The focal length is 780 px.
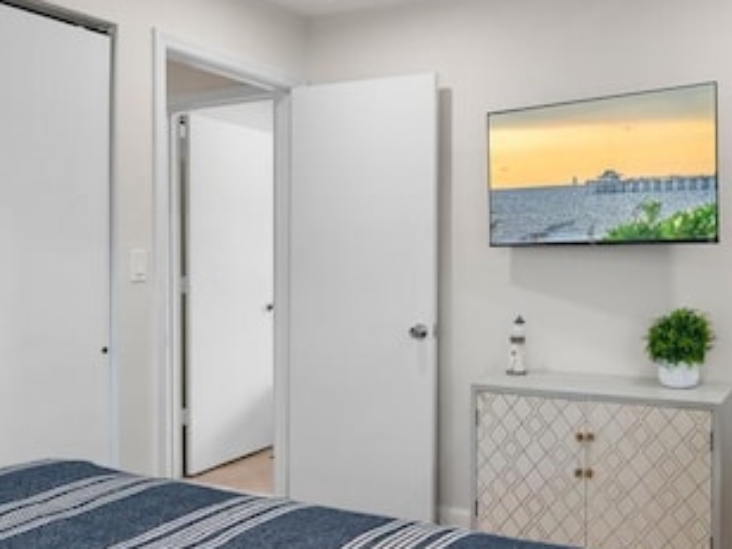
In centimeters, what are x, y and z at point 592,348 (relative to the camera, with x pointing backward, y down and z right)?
(-324, 32, 97)

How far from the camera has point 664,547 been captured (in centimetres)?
270

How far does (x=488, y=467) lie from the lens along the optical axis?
3.13 metres

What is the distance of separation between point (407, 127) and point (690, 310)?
4.85ft

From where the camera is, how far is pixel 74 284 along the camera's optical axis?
302 centimetres

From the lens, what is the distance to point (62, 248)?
2.99 meters

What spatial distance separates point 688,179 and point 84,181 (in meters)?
2.25

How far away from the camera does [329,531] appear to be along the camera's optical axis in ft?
5.45

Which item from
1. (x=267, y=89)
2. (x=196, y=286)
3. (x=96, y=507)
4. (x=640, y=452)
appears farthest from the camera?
(x=196, y=286)

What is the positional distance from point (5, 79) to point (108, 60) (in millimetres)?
418

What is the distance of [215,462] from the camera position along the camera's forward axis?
4994mm

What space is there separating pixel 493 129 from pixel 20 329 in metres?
1.98

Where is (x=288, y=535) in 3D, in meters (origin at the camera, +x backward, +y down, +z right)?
(-1.64, 0.54, -0.15)

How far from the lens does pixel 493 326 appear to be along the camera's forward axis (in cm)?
353

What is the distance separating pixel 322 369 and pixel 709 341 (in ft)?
5.90

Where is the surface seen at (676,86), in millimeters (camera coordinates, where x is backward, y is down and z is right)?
(-2986, -750, 1237)

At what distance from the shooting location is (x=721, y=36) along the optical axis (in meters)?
2.93

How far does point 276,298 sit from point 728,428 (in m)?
2.22

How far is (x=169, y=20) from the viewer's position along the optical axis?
3364 mm

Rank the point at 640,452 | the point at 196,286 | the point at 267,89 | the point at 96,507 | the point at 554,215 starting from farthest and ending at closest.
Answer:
1. the point at 196,286
2. the point at 267,89
3. the point at 554,215
4. the point at 640,452
5. the point at 96,507

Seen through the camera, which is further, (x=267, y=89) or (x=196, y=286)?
(x=196, y=286)

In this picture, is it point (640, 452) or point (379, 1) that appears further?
point (379, 1)

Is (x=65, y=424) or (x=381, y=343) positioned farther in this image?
(x=381, y=343)
